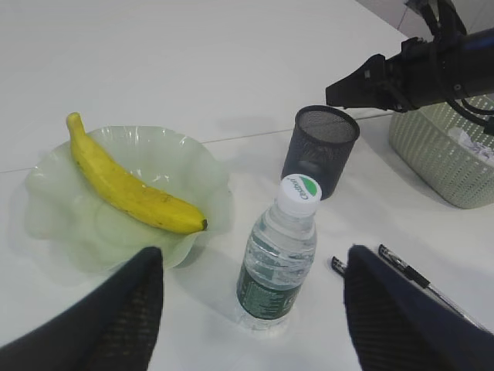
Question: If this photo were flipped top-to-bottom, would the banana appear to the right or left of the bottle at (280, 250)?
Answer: Left.

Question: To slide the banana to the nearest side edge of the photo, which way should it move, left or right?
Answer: Left.

